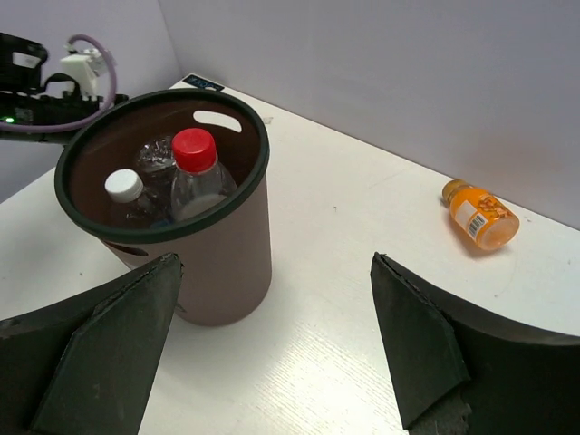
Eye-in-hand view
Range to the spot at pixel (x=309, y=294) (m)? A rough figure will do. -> 0.50 m
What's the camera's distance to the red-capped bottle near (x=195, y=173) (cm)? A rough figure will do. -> 27 cm
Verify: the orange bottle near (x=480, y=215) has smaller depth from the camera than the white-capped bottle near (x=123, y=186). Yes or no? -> No
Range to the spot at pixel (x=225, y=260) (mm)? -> 348 mm
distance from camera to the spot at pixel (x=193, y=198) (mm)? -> 287 mm
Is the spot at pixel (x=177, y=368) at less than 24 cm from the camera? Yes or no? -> No
